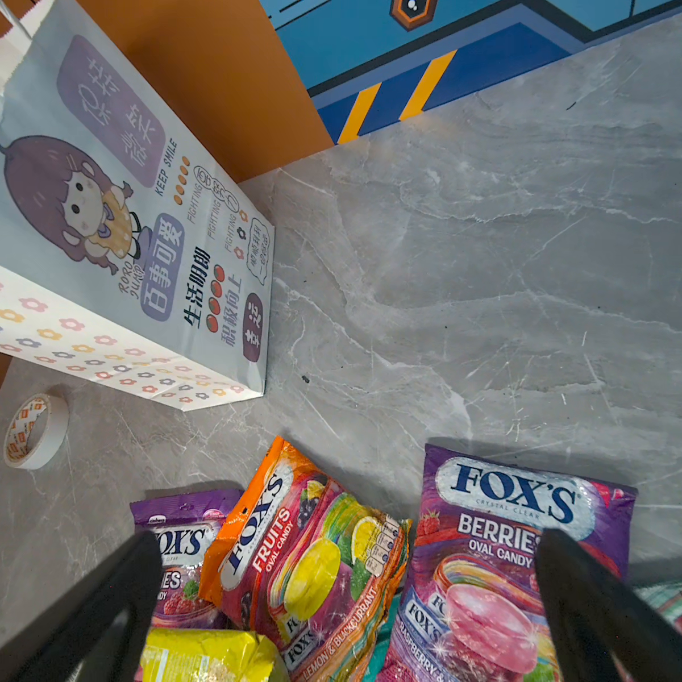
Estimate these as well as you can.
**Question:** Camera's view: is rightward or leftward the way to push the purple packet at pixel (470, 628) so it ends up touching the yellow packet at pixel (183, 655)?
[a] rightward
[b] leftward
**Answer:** [b]

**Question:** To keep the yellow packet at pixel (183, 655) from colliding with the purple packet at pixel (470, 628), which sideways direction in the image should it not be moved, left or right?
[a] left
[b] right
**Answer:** [b]

